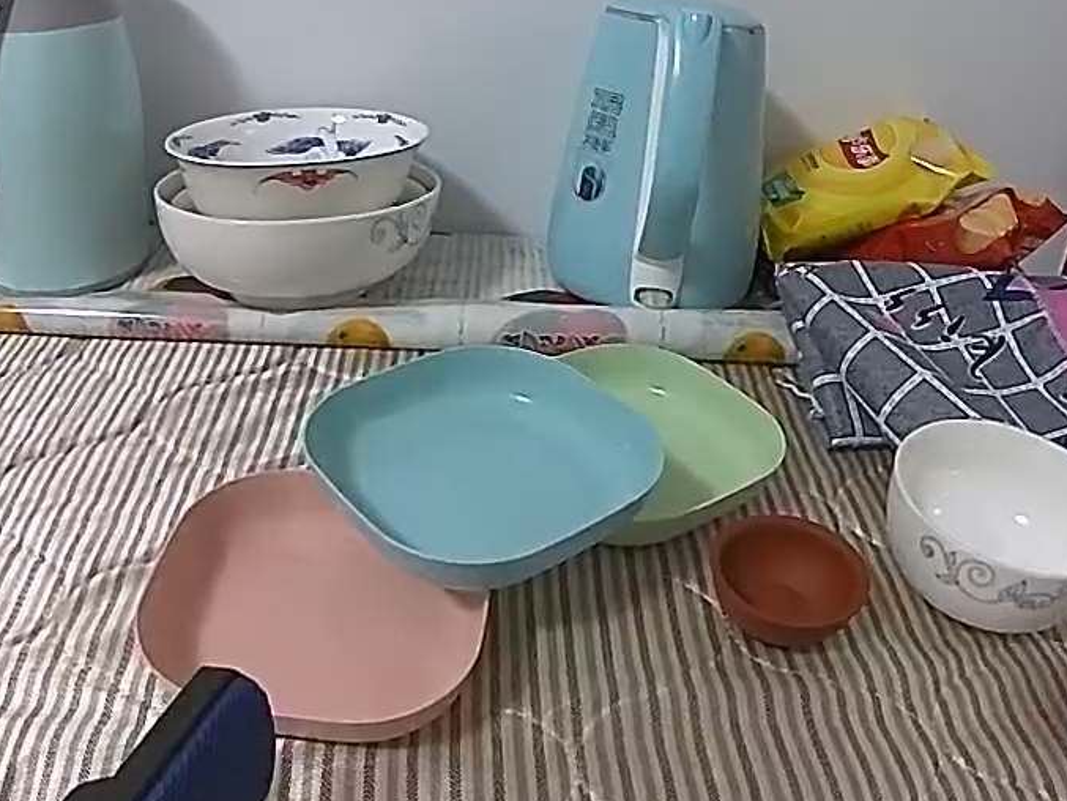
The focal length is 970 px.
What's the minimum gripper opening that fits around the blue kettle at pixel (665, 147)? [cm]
12.9 cm

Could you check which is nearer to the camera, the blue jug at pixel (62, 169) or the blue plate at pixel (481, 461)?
the blue plate

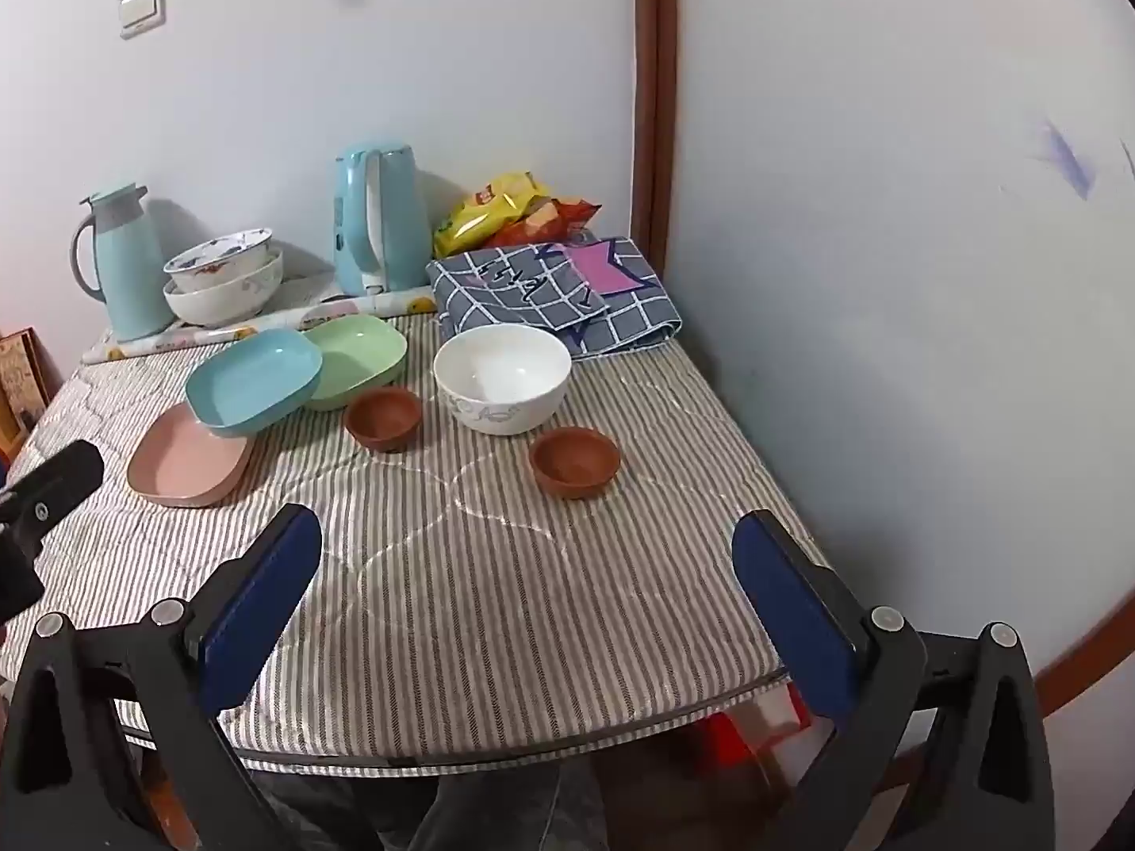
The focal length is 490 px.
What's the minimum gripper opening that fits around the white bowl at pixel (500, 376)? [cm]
11.6 cm

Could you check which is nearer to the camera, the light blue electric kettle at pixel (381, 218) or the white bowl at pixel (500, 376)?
the white bowl

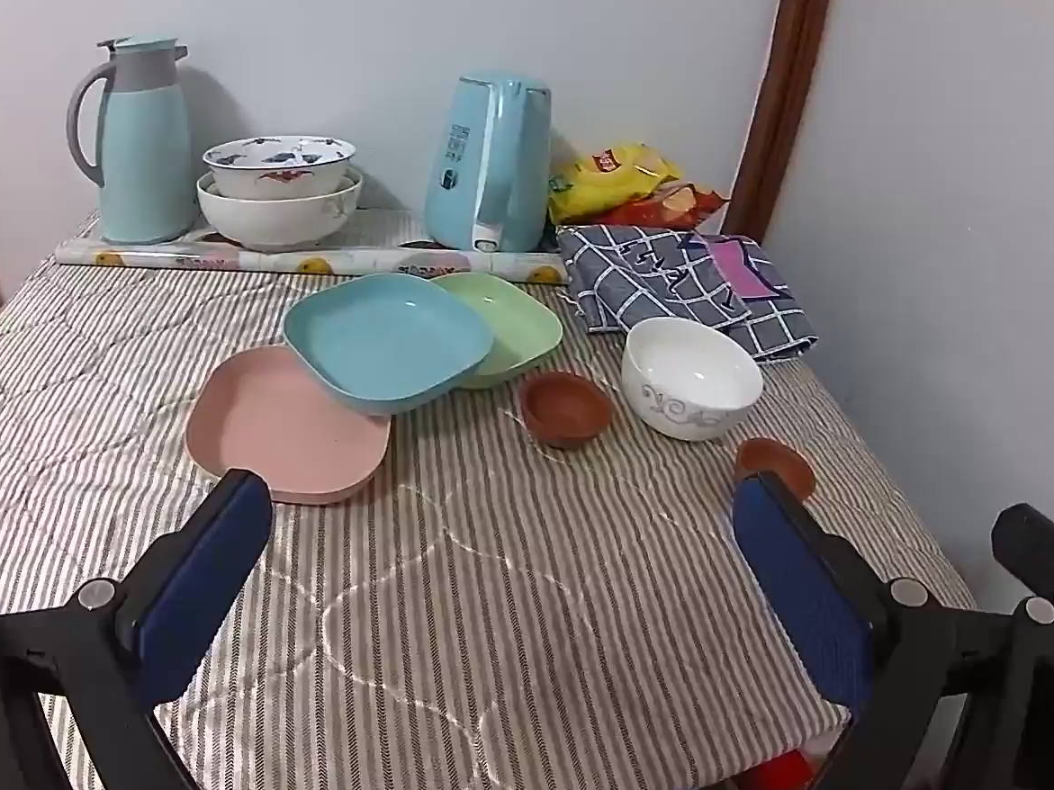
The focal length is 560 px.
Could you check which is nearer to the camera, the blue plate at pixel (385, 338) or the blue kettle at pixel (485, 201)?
the blue plate

